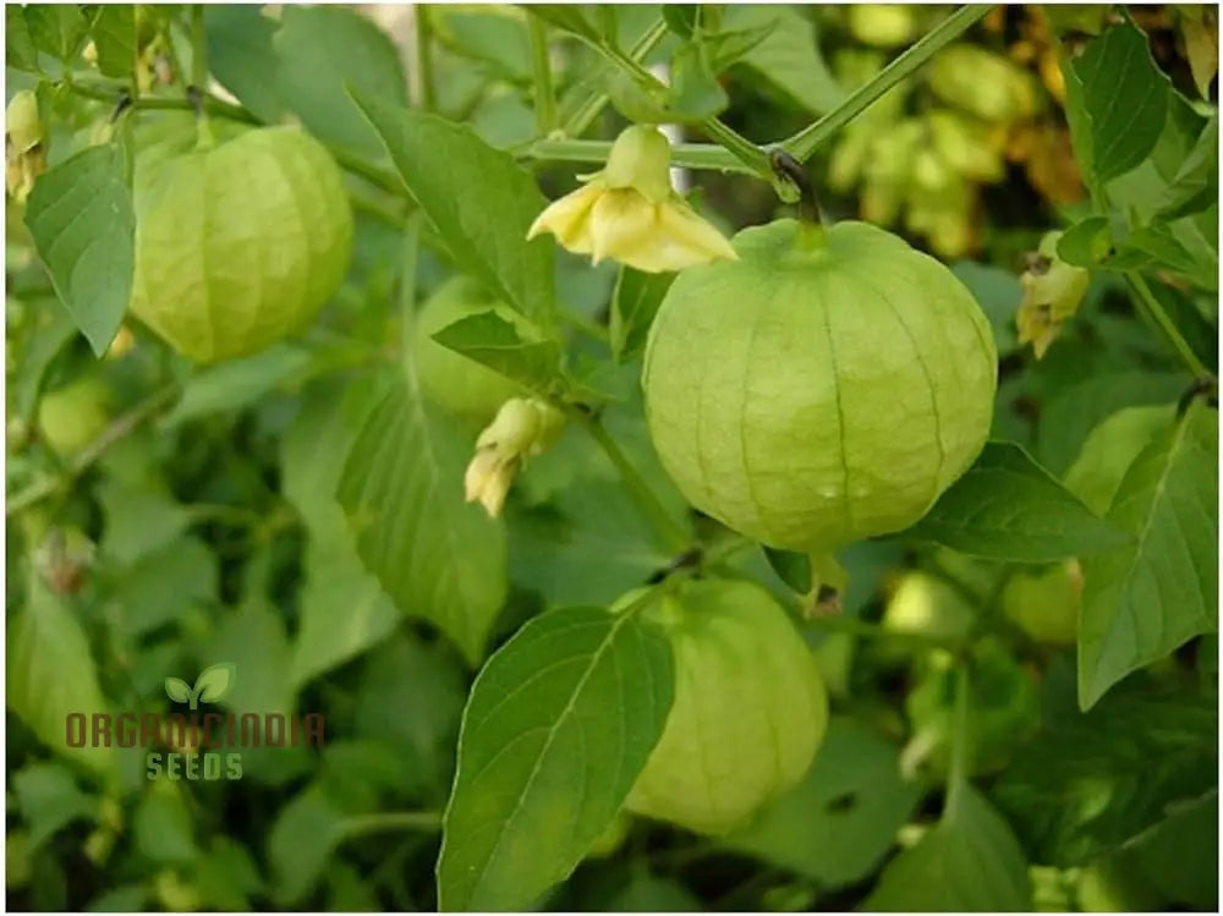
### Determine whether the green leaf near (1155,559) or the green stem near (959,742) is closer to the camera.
the green leaf

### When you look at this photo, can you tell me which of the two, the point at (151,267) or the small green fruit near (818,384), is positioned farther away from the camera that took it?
the point at (151,267)

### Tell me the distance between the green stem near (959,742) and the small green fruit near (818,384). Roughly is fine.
15 centimeters

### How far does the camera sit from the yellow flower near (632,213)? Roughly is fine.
28 centimeters

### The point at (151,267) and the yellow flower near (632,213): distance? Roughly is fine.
10 centimeters

